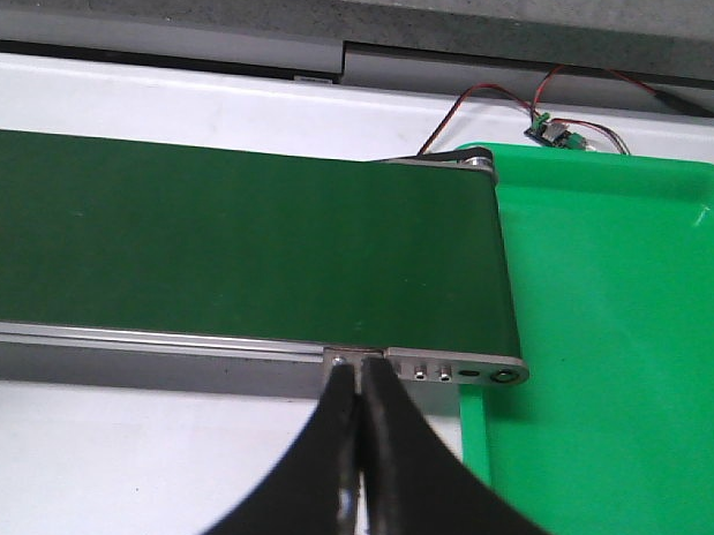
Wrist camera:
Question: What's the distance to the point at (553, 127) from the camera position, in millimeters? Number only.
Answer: 529

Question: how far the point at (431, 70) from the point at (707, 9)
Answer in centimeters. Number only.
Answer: 25.7

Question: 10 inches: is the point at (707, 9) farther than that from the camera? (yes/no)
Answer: Yes.

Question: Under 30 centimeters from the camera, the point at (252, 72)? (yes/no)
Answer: No.

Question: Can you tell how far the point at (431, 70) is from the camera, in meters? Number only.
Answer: 0.548

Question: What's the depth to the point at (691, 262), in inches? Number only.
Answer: 17.7

